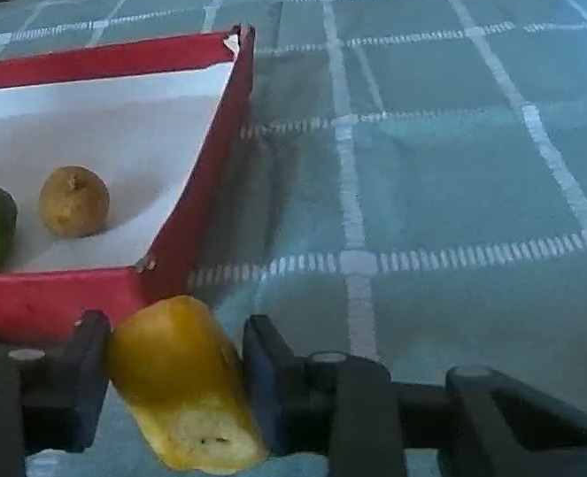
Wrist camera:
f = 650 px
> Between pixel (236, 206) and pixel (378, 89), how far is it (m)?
0.120
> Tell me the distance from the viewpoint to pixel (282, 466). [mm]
165
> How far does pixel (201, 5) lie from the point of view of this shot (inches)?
19.8
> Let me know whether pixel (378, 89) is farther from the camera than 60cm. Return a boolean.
false
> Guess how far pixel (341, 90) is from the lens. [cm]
34.4
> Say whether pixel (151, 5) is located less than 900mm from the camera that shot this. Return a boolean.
true
